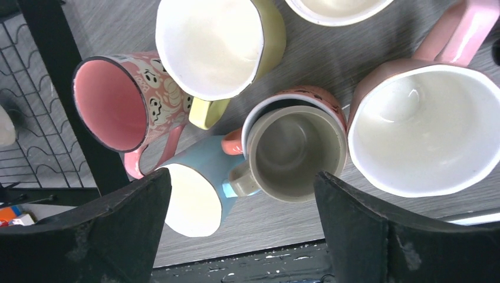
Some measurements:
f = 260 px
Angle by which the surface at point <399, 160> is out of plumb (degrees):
0
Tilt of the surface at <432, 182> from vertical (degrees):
41
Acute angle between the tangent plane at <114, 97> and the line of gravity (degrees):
35
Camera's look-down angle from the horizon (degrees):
60
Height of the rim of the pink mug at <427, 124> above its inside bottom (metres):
0.107
